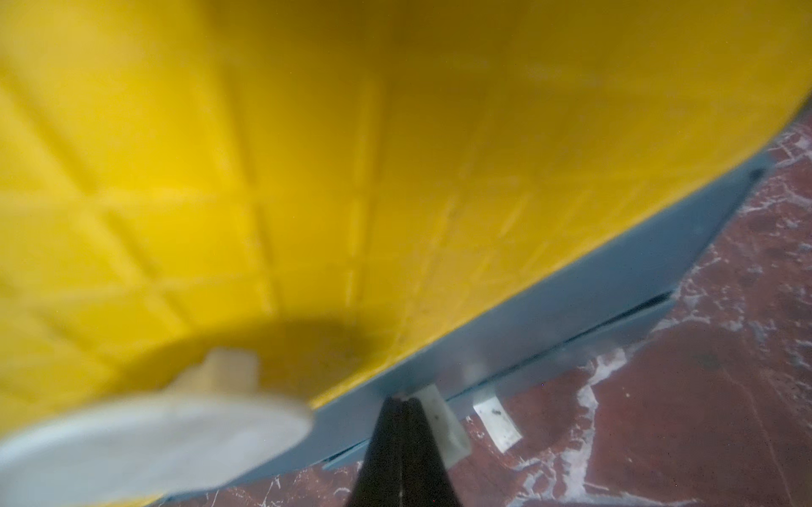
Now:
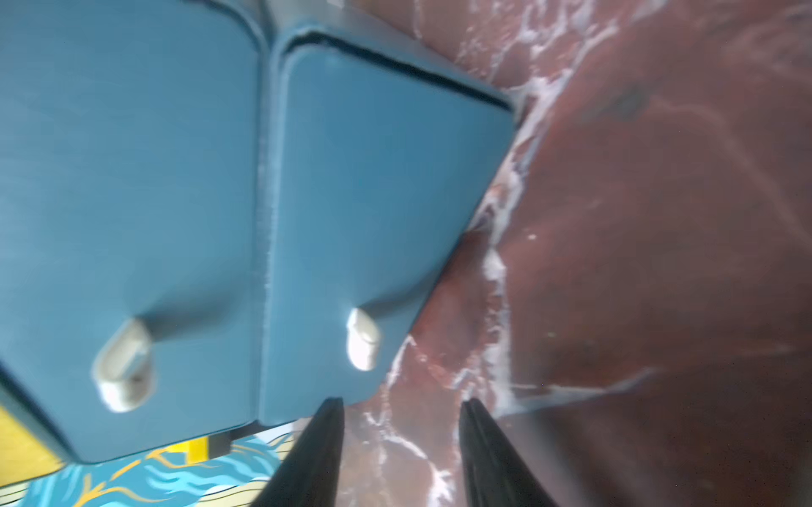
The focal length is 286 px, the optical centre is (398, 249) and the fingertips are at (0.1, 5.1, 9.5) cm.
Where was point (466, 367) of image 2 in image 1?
[538, 458]
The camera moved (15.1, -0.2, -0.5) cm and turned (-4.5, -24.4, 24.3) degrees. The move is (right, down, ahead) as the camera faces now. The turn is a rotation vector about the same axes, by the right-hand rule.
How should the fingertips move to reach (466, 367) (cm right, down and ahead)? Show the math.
Match in image 1: (538, 458)
Lens distortion: small
Corrected for the turn = (538, 458) rotated by (4.5, 24.4, -24.3) degrees = (847, 379)
Parallax in x = 847 - 466 = 381 px
Pixels from centre = 847 - 398 = 449 px
Depth = (focal length * move right - pixels from centre * move ahead) / parallax = (286 * 15.1 - 449 * (-0.5)) / 381 = (4318.6 - (-224.5)) / 381 = 4543.1 / 381 = 11.9 cm
Right of the camera: about 2.8 cm
Down from the camera: about 4.6 cm
From the fingertips = (right, down, depth) - fingertips = (2.8, 4.6, 11.9) - (0.1, 5.1, 9.5) = (2.7, -0.5, 2.4) cm
Between the fingers? no
